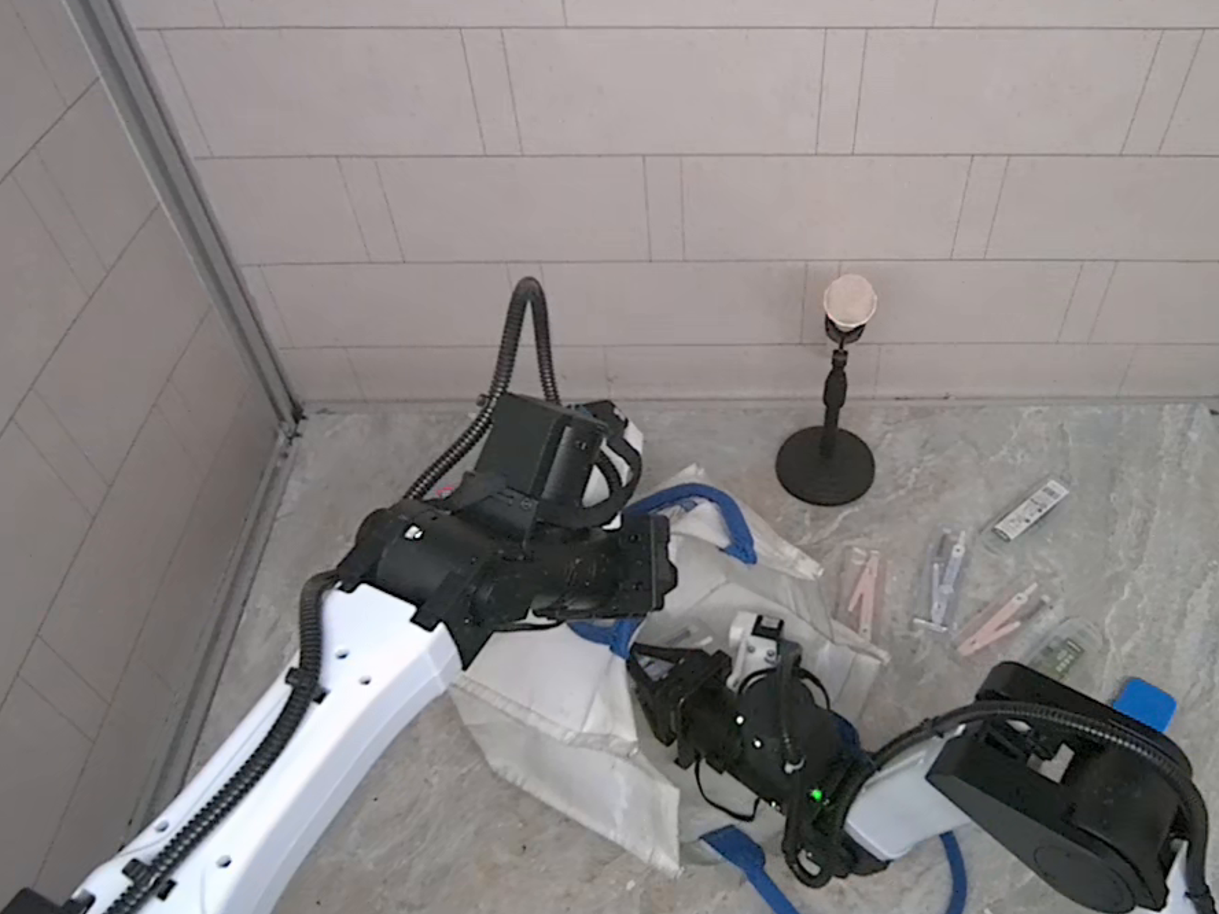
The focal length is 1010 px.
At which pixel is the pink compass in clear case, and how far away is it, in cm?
(993, 629), 101.6 cm
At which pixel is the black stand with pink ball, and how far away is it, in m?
(829, 463), 1.152 m
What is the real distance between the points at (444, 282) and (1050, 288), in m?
0.682
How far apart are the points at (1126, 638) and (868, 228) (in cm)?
50.2
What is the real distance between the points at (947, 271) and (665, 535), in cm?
60.5
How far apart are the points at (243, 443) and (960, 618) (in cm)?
82.6
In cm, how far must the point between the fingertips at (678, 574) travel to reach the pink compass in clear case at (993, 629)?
40.5
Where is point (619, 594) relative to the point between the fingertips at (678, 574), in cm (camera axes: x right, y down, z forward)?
-3.4, 0.5, -9.5
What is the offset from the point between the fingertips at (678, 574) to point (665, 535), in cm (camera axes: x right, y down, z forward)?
-0.5, -3.3, -9.5
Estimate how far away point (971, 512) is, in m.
1.125
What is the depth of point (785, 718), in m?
0.731
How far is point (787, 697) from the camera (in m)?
0.742
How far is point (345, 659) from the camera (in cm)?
47.3
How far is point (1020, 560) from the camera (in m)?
1.084
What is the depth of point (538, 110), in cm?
97.3
